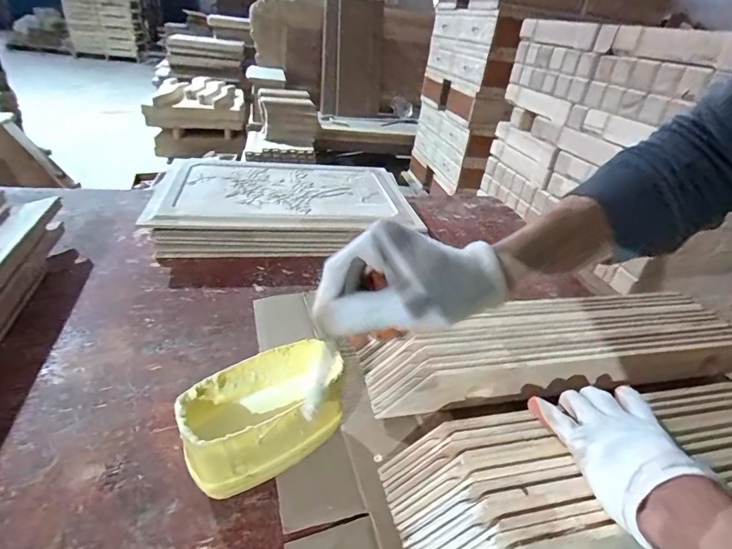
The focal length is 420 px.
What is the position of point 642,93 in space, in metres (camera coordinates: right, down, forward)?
(0.793, -0.519, 1.202)

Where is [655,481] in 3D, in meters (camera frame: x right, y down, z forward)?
(0.211, 0.151, 0.305)

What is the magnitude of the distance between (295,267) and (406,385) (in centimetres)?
34.9

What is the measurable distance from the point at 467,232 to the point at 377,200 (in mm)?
244

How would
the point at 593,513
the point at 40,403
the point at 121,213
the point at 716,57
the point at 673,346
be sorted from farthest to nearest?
the point at 716,57
the point at 121,213
the point at 673,346
the point at 40,403
the point at 593,513

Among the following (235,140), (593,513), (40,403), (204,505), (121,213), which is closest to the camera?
(593,513)

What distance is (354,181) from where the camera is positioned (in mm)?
928

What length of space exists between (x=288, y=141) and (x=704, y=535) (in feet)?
8.218

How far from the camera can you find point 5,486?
35.7 centimetres

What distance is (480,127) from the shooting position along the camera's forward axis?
2159mm

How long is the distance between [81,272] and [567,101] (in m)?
1.532

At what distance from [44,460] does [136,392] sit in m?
0.097

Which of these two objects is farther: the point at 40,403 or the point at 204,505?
the point at 40,403

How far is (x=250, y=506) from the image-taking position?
1.221 feet

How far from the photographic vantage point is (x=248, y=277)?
68.3 centimetres

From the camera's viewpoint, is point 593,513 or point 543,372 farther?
point 543,372

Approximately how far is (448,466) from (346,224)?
0.476 m

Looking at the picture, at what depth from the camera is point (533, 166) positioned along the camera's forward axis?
5.416 ft

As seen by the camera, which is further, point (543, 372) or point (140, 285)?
point (140, 285)

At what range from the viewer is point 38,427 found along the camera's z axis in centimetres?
40.6

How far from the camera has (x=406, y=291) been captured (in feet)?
0.880

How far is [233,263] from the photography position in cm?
71.6

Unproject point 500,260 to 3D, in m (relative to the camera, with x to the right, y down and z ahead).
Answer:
(0.093, -0.010, 0.291)
